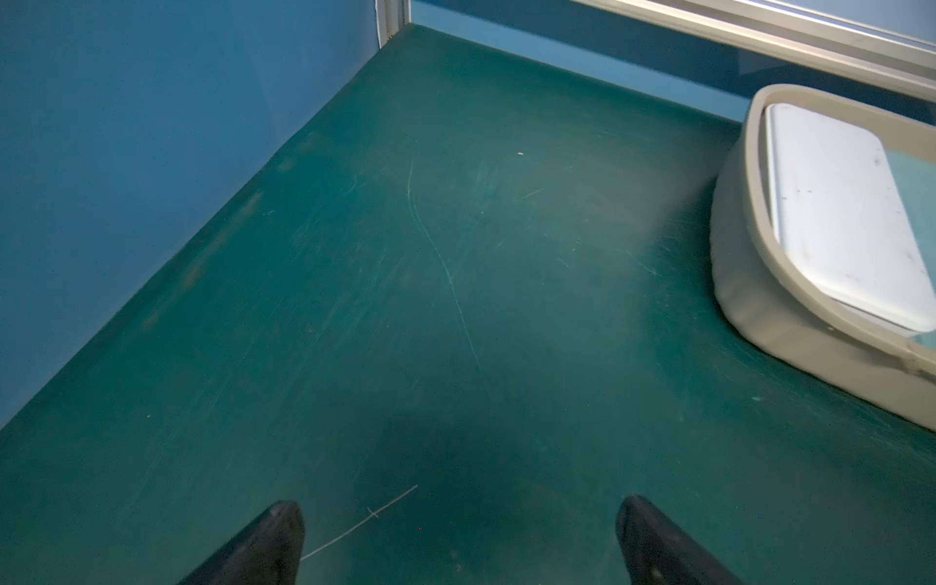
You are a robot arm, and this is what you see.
fingertip-to-box near column 759, row 212 distance: 0.232 meters
